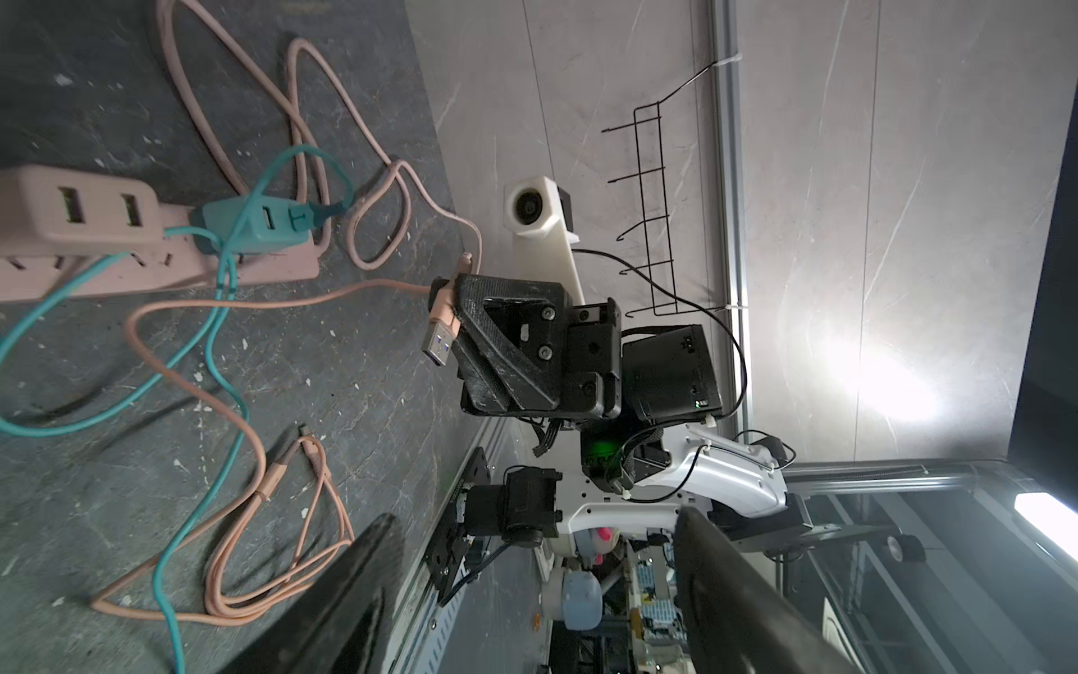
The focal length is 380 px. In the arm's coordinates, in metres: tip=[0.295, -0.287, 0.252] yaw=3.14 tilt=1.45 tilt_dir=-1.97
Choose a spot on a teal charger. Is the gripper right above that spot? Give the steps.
Teal charger: pixel (262, 225)
Spot straight below the gripper: left of the image
Gap right in the image ≈ -0.019 m, ignoring height (the point only appears right of the landing spot because of the viewpoint)
Gap up in the image ≈ 0.156 m
Image right, in the arm's axes = (cos(yaw), sin(yaw)) = (cos(3.14), sin(3.14)) = (-1.000, 0.002)
Image up, in the arm's axes = (-sin(yaw), cos(yaw)) = (-0.002, -1.000)
Move = gap right * image right + gap up * image up = -0.019 * (-1.000, 0.002) + 0.156 * (-0.002, -1.000) = (0.019, -0.156) m
Goal = tip + move = (0.295, -0.287) + (0.019, -0.156) = (0.314, -0.443) m
Distance to move = sqrt(0.019^2 + (-0.156)^2) = 0.157 m
Lined up (within 0.02 m)? 0.157 >= 0.02, so no
